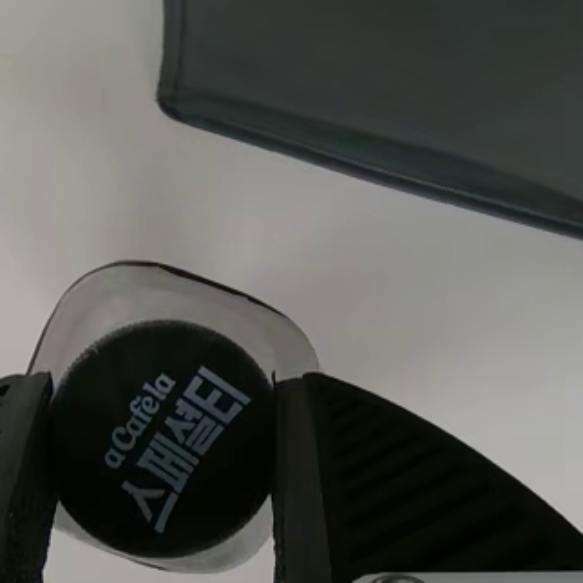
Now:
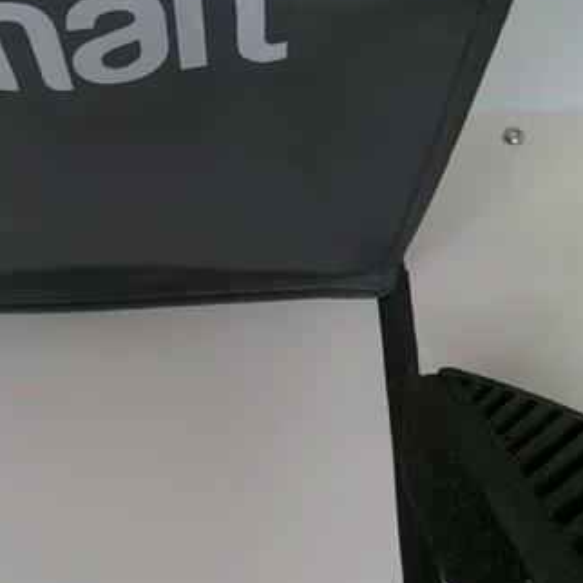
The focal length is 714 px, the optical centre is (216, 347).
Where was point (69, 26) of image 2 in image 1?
out of view
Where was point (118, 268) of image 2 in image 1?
[474, 164]
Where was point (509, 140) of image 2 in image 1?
out of view
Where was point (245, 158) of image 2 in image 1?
out of view
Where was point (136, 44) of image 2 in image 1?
out of view
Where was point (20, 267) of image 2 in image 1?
[368, 126]
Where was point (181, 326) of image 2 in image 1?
[487, 240]
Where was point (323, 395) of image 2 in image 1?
out of view
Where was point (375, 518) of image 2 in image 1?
out of view
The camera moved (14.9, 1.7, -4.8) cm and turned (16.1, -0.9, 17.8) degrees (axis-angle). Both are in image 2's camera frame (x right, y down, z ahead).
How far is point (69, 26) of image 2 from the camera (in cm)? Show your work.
In image 1: out of view, so can't triangulate
Depth by eye ≈ 20.7 cm
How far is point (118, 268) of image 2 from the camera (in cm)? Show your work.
In image 1: (474, 164)
Lens distortion: small
Corrected for the turn = (474, 164) rotated by (-16.1, 0.9, -17.8) degrees = (439, 297)
Shift in x = 439 - 118 = 321 px
Pixels from centre = 439 - 216 = 223 px
Depth = (focal length × move right - pixels from centre × move ahead) / shift = (714 × 14.9 - 223 × (-4.8)) / 321 = (10638.6 - (-1070.4)) / 321 = 11709 / 321 = 36.5 cm
